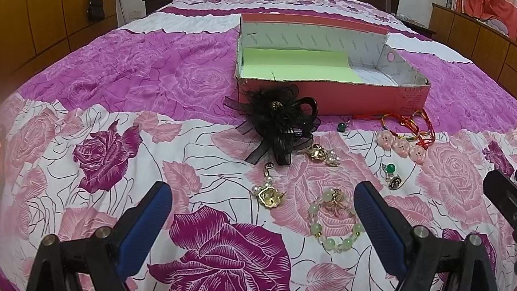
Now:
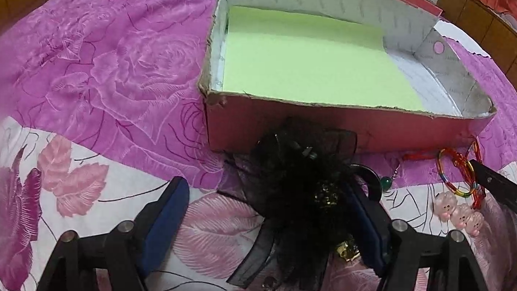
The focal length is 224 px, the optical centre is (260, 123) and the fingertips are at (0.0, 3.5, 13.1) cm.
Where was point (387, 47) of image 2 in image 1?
[352, 64]
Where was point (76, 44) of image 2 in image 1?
[146, 68]
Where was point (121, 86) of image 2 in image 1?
[185, 90]
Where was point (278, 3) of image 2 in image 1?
[272, 44]
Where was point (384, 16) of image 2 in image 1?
[345, 43]
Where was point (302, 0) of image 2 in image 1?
[288, 40]
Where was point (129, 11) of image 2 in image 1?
[179, 51]
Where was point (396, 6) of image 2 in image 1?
[352, 35]
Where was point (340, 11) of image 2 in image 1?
[313, 44]
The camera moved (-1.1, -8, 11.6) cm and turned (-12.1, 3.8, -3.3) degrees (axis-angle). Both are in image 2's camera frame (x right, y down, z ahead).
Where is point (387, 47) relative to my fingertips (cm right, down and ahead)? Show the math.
Same point in image 1: (352, 64)
Lens distortion: too large to triangulate
Depth ~ 25.4 cm
Right of the camera ~ 17.0 cm
Down from the camera ~ -10.3 cm
Offset = (right, down, depth) - fingertips = (17.0, -10.3, 25.4) - (0.0, 3.5, 13.1) = (17.0, -13.8, 12.3) cm
Between the fingers? no
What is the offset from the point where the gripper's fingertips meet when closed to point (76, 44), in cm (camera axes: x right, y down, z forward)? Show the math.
Same point in image 1: (146, 68)
Lens distortion: too large to triangulate
Depth ~ 15.7 cm
Right of the camera ~ -18.5 cm
Down from the camera ~ -7.9 cm
Offset = (right, down, depth) - fingertips = (-18.5, -7.9, 15.7) - (0.0, 3.5, 13.1) = (-18.5, -11.4, 2.6) cm
Between the fingers? no
